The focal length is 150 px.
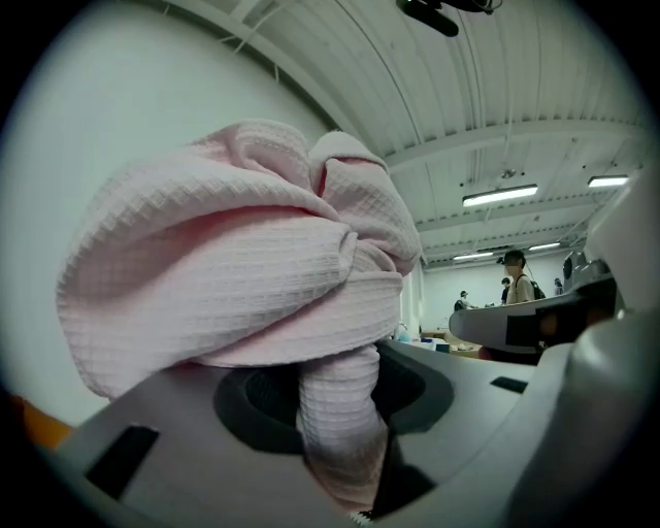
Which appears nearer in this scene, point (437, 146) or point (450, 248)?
point (437, 146)

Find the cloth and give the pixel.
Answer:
[340, 413]

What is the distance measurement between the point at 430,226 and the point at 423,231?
0.605ft

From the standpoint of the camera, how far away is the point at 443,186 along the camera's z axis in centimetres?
184.4

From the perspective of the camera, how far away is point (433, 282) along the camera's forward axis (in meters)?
4.196

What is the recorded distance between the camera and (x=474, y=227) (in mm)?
2688

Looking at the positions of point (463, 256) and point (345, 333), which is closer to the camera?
point (345, 333)

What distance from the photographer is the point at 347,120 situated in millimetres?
1035

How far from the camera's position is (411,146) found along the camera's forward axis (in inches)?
53.86

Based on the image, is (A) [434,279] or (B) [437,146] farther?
(A) [434,279]

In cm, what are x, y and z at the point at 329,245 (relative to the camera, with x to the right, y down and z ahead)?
(-0.1, -0.8, 7.4)

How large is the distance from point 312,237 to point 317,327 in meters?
0.041

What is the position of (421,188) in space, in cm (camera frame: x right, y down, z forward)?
(131.4, -108.6, 197.3)

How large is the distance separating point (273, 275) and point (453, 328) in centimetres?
16.6

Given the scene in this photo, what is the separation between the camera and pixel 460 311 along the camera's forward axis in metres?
0.118

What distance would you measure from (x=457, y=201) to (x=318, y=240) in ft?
10.208

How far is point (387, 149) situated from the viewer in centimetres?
145.2

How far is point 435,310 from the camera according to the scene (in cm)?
396.5
